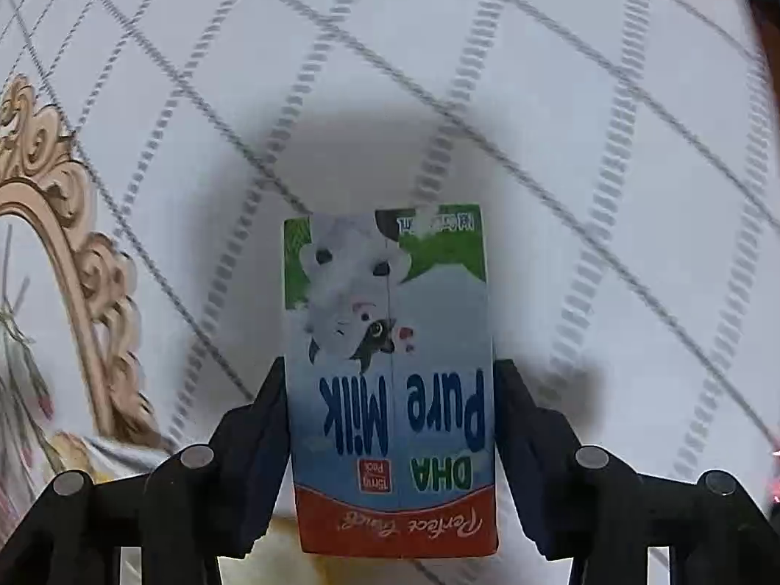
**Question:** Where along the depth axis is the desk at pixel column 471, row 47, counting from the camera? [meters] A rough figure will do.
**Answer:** Roughly 0.15 m from the viewpoint.

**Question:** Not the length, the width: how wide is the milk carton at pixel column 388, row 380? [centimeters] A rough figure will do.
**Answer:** Close to 5 cm.

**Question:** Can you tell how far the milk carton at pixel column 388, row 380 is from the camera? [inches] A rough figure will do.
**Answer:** The depth is 4 in.

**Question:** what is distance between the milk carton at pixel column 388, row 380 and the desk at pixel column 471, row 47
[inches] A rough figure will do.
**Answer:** Best guess: 5 in.

